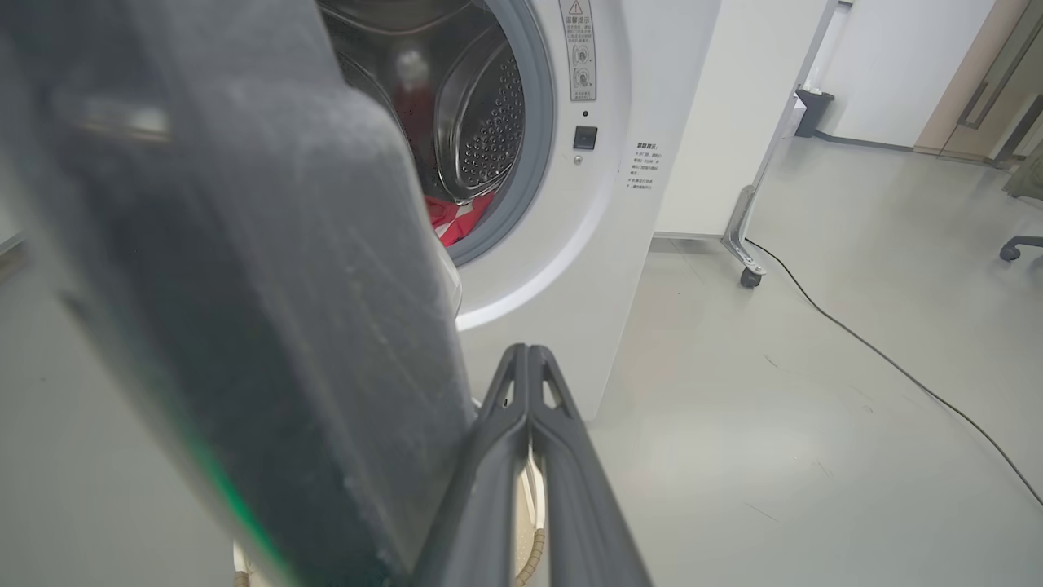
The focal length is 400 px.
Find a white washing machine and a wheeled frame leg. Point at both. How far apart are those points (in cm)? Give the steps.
White washing machine: pixel (534, 90), depth: about 32.9 cm
Wheeled frame leg: pixel (754, 271), depth: about 100.2 cm
Gap across the image: about 59.4 cm
Depth gap = 100.2 - 32.9 = 67.3 cm
Total distance = sqrt(gap across the image^2 + depth gap^2) = sqrt(59.4^2 + 67.3^2) = 89.8 cm
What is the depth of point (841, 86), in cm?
243.2
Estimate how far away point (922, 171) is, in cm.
228.3
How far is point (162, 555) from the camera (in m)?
0.43
